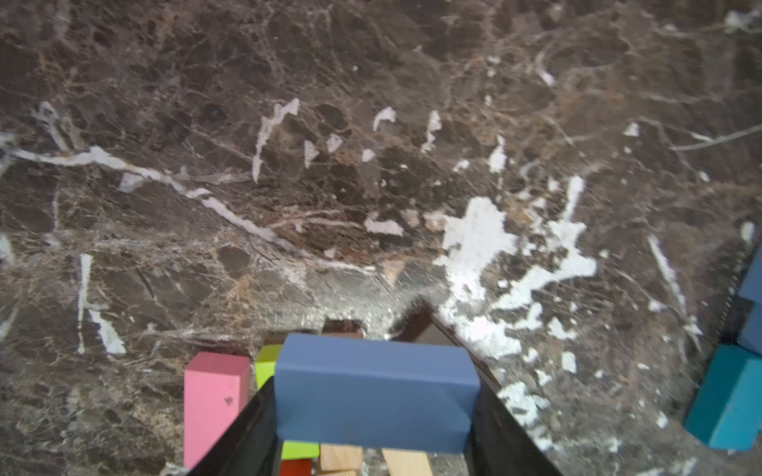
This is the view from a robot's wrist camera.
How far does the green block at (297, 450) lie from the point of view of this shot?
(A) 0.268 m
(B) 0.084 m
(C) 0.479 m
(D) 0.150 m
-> (D)
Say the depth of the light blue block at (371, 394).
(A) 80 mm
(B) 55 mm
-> (A)
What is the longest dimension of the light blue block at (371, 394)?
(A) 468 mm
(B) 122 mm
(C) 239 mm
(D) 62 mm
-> (D)
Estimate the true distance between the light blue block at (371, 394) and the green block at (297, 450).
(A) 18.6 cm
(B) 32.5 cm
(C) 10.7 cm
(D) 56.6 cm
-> (C)
